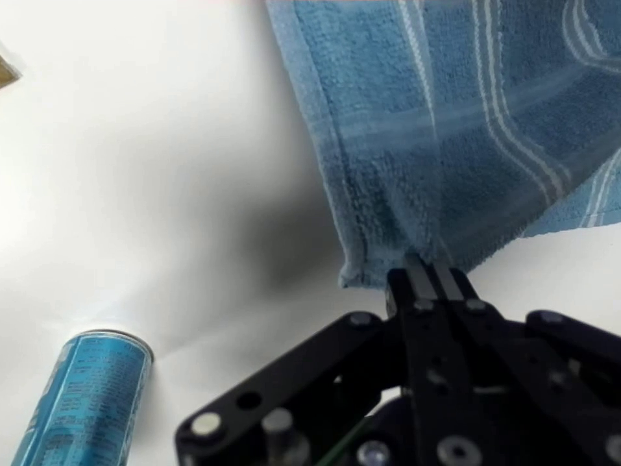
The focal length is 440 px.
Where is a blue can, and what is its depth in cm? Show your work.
Position in the image: (90, 394)
Edge pixels: (43, 392), (136, 416)
Size in pixels = √((136 - 43)² + (416 - 392)²) = 96 px
Actual size ≈ 6.2 cm
Depth = focal length · actual size / size in pixels = 440 · 6.2 / 96 = 28.4 cm
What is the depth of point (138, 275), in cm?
30.5
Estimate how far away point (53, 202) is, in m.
0.262
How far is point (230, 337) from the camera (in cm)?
35.7
